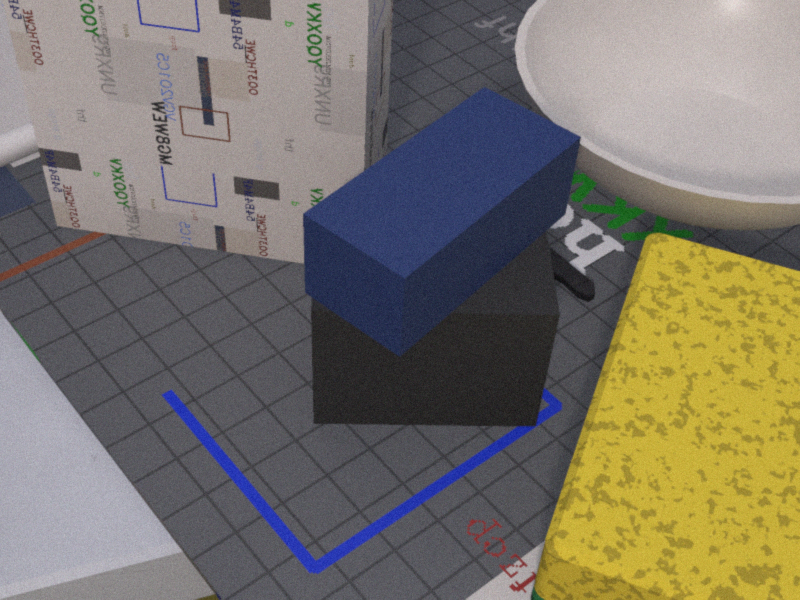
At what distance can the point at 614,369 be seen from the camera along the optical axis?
268 millimetres

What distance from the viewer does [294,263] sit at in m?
0.328

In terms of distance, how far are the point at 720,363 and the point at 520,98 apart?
151 millimetres

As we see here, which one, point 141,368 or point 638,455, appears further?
point 141,368

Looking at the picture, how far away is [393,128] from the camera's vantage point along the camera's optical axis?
14.74 inches

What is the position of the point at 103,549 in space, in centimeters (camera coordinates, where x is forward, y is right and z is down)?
(26.2, -7.0, 5.9)

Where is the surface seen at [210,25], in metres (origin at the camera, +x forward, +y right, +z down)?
(0.273, -0.047, -0.067)

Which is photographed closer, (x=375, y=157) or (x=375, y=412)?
(x=375, y=412)

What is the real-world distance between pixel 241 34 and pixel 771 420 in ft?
0.516

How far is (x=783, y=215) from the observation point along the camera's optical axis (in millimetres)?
306

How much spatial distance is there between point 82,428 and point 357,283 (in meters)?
0.092

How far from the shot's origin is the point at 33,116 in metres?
0.304

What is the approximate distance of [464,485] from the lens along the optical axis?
0.905 ft

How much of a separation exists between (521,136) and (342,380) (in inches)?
2.90

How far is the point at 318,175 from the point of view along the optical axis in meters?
0.301

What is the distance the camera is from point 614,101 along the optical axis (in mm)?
383

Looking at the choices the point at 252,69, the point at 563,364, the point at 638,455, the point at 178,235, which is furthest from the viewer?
the point at 178,235
